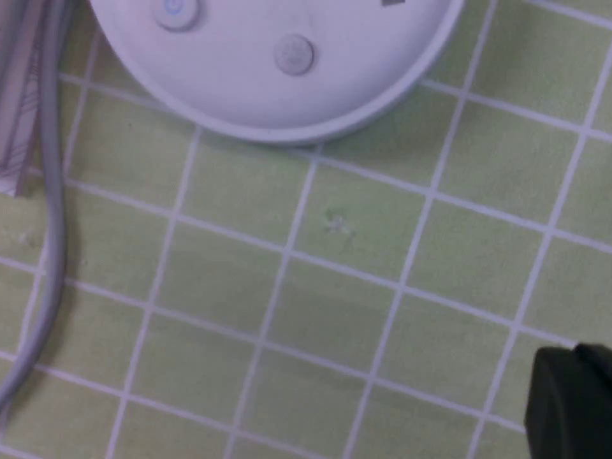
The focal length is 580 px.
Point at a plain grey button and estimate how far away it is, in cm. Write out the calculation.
Location: (294, 46)
Opposite edges: (294, 34), (294, 75)
Size in pixels = 75 − 34 = 41 px
True size ≈ 1.3 cm
Distance = focal length × true size ÷ size in pixels = 580 × 1.3 ÷ 41 = 18.4 cm
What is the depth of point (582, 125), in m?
0.225
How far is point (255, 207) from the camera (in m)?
0.233
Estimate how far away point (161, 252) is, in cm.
23.6
